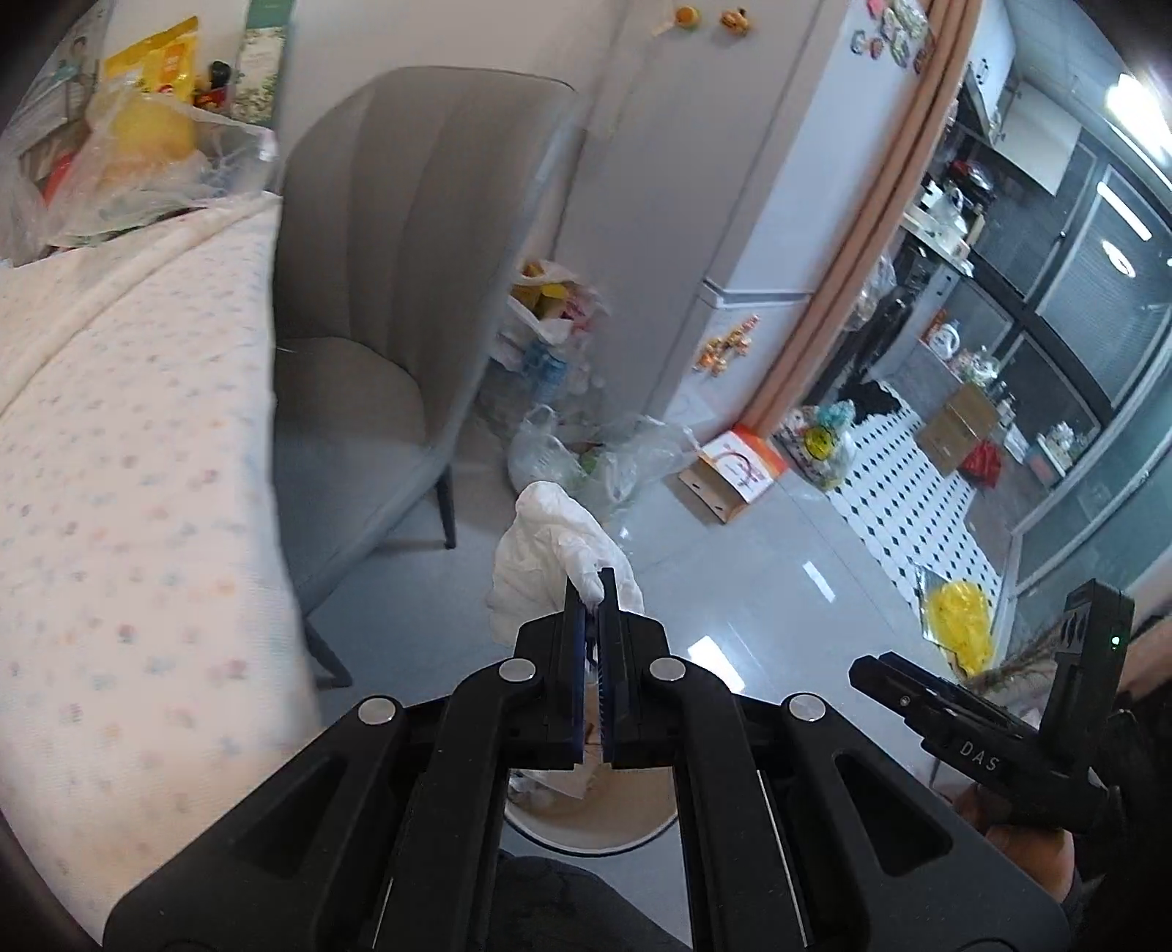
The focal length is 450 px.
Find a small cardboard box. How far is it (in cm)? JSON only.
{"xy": [734, 467], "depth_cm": 119.7}
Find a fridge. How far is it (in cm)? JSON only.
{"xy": [730, 157], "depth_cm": 64.2}
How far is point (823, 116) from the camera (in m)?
0.518
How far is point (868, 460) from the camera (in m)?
1.644
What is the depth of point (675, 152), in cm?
72.0
